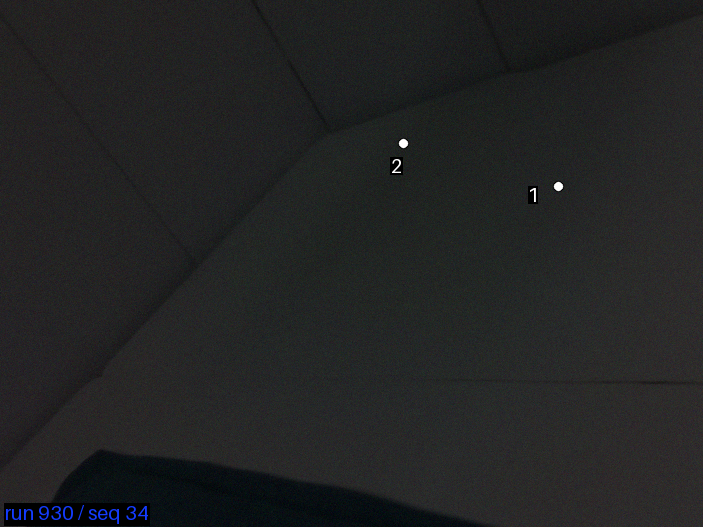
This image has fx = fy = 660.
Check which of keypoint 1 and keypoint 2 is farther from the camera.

Keypoint 2.

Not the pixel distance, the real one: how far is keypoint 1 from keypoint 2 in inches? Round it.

Approximately 14 inches.

